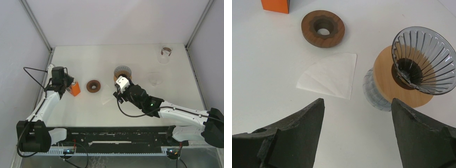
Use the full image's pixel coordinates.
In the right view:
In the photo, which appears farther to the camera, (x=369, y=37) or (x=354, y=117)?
(x=369, y=37)

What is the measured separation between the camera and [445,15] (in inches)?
18.85

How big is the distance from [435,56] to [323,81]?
0.23m

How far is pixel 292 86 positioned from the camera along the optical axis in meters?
0.33

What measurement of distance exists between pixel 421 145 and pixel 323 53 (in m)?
0.32

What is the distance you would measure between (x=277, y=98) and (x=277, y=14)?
0.21 metres

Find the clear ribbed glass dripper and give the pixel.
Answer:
(434,59)

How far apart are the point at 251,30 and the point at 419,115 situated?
1.285 feet

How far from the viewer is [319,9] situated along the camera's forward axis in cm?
40.5

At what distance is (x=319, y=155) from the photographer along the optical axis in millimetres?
292

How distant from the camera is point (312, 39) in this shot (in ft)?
1.12

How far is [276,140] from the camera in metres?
0.07

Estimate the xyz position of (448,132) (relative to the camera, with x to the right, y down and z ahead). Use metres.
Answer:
(0.046, 0.022, 0.062)

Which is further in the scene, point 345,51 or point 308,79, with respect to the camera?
point 345,51

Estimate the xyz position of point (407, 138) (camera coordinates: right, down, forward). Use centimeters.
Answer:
(4.3, 3.7, 9.7)

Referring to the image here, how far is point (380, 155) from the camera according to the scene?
0.31 meters

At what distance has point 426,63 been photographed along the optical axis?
0.25 meters

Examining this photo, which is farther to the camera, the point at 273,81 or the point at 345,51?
the point at 345,51
